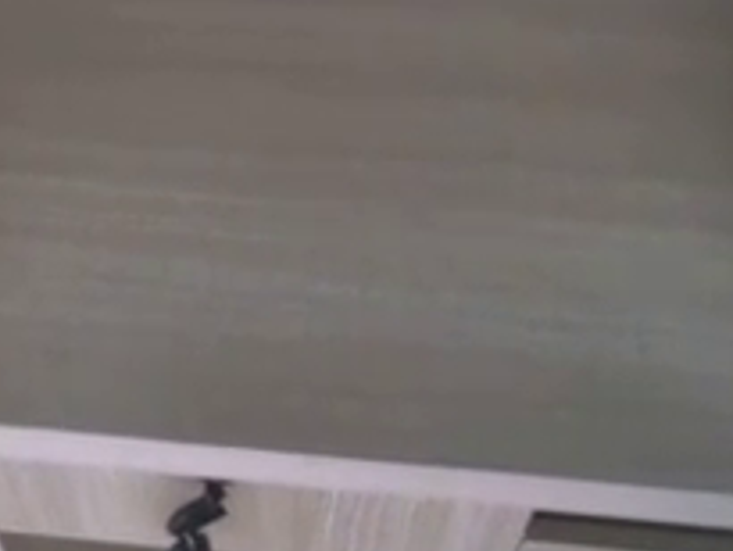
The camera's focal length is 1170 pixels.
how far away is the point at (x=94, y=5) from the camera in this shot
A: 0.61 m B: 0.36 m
A
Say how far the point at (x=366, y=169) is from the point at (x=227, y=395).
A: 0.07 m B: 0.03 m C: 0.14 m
C
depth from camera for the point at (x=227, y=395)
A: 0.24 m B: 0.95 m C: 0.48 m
C
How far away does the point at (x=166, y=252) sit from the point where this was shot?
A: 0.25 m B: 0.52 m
B
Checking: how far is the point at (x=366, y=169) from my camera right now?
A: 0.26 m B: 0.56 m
B
